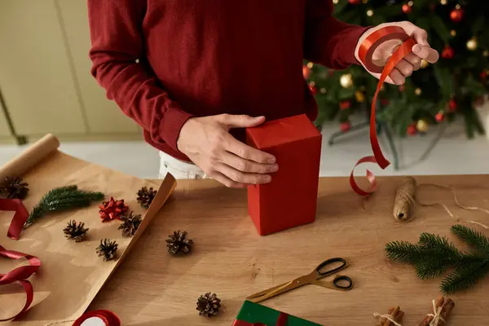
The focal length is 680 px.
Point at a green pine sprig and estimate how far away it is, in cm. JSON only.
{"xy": [62, 201], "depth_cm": 120.1}
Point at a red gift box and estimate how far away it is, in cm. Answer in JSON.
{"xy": [289, 175], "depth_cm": 110.8}
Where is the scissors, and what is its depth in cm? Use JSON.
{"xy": [310, 280], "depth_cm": 105.4}
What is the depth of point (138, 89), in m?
1.17
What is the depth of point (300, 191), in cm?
113.3
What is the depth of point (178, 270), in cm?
108.3
